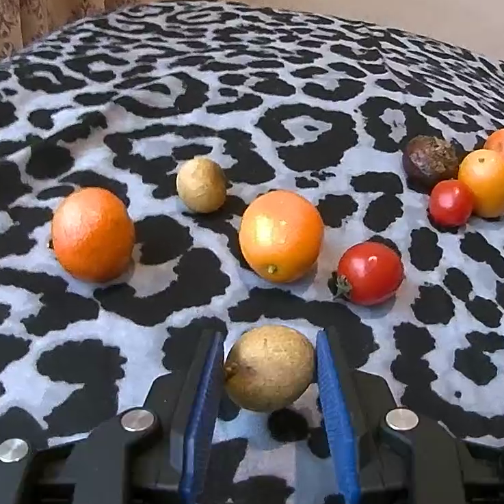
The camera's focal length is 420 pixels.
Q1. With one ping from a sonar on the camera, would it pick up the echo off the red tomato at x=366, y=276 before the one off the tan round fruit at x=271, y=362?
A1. no

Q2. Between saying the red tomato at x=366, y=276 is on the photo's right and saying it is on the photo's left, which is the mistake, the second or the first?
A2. the second

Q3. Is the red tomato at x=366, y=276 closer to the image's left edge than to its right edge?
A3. no

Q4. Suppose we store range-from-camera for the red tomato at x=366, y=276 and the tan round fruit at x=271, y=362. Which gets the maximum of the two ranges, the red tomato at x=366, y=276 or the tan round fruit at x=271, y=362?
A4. the red tomato

